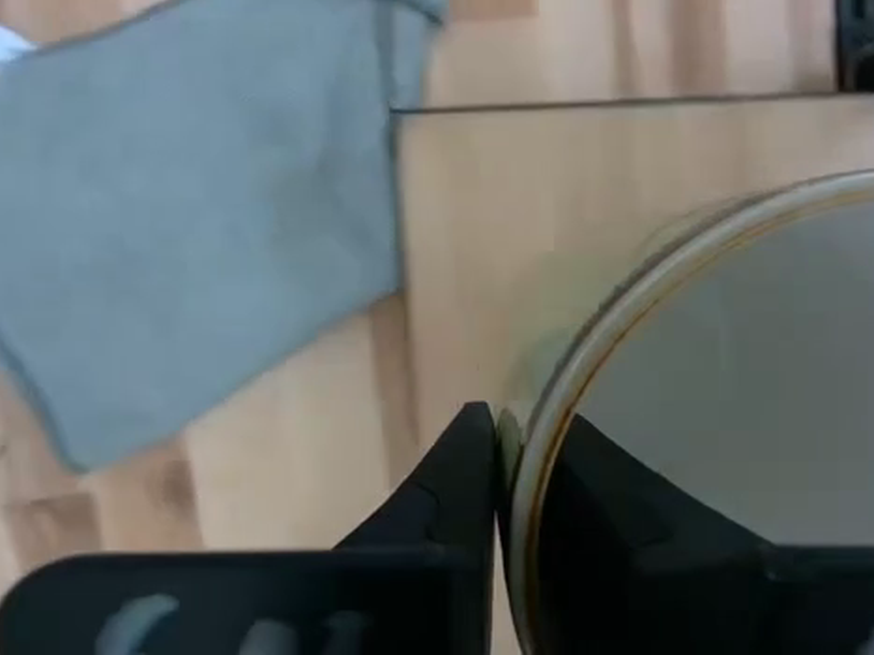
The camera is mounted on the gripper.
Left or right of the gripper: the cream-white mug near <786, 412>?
Right
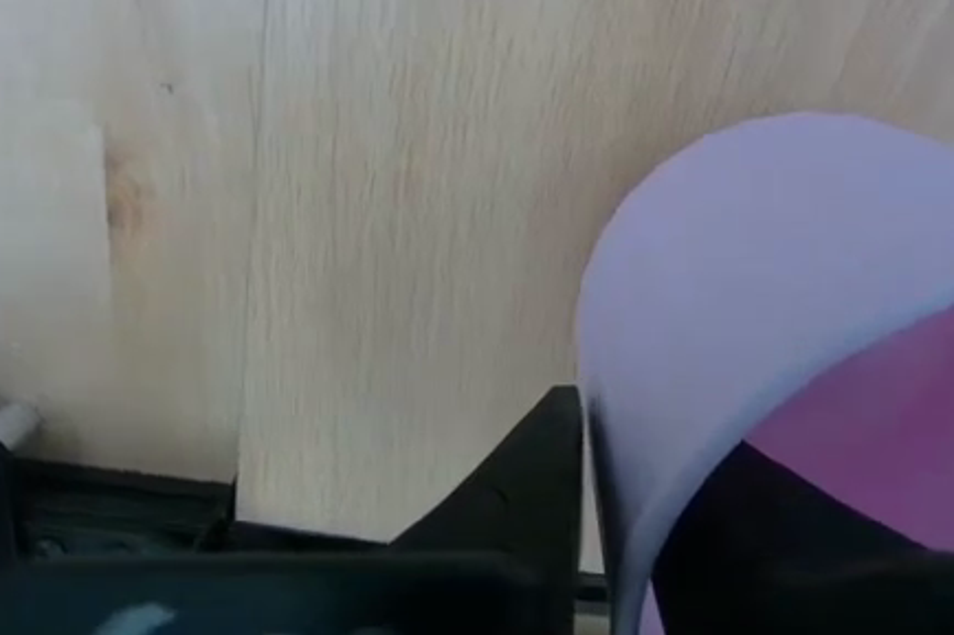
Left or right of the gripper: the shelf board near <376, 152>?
Left
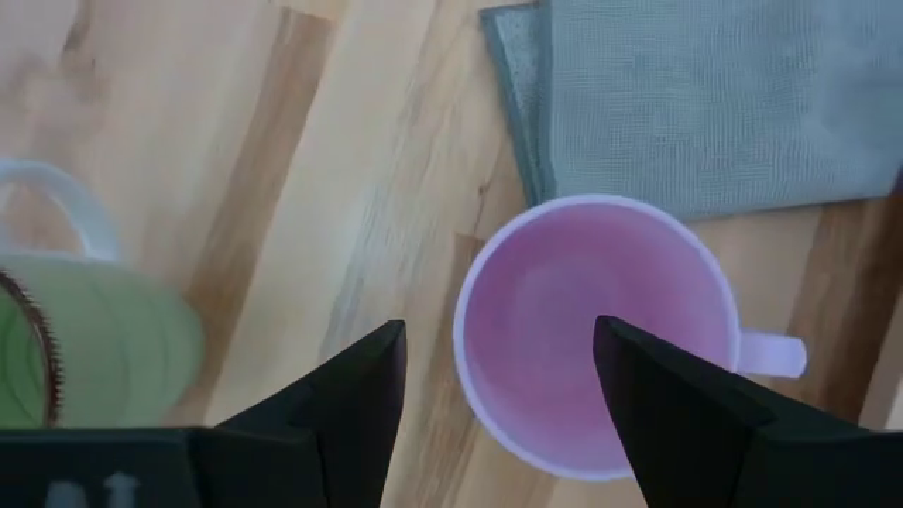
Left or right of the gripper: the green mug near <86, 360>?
Left
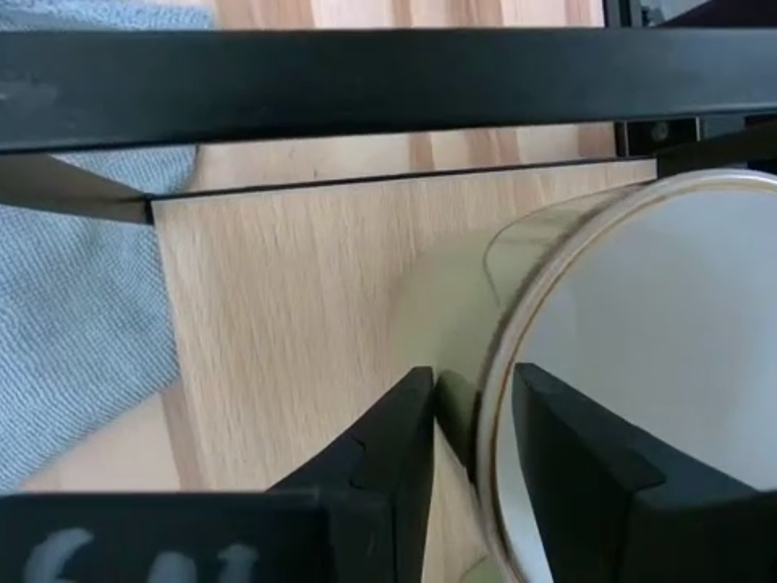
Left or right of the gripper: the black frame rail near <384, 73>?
Left
